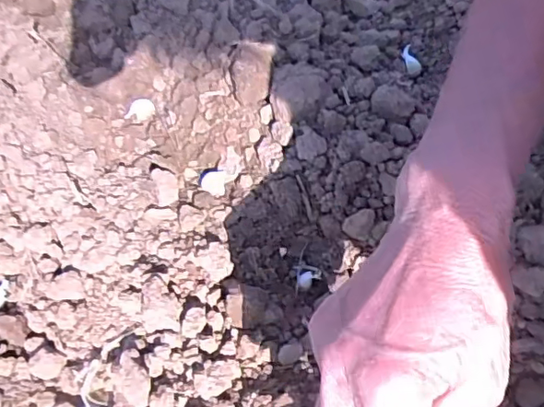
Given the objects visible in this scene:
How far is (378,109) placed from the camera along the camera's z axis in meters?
0.422

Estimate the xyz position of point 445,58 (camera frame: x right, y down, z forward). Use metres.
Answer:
(0.147, -0.123, 0.482)

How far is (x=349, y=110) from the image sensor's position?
0.426 m

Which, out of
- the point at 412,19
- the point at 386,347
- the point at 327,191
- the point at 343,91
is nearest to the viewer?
the point at 386,347

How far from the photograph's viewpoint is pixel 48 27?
20.48 inches

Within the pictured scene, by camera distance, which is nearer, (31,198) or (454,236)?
(454,236)

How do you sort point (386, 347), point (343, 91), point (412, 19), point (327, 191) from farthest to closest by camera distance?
1. point (412, 19)
2. point (343, 91)
3. point (327, 191)
4. point (386, 347)

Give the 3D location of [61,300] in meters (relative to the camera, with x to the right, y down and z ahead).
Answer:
(-0.147, 0.068, 0.397)

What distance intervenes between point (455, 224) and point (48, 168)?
315 mm

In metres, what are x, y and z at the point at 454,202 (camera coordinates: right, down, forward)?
(0.073, -0.001, 0.230)

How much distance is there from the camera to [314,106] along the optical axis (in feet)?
1.381

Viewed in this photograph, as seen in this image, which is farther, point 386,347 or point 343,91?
point 343,91

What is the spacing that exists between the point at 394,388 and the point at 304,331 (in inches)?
6.72

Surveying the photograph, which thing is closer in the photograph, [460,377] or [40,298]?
[460,377]

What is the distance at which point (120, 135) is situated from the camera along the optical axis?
45.8 cm

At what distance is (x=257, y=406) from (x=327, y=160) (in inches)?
6.81

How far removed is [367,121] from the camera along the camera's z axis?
1.370ft

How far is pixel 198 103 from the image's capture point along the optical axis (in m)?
0.460

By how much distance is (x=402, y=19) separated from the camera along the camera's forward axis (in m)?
0.489

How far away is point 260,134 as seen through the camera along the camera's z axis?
43.8cm

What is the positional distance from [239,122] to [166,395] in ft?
0.675

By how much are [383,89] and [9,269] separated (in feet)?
1.013

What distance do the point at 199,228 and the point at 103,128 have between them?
0.124 metres
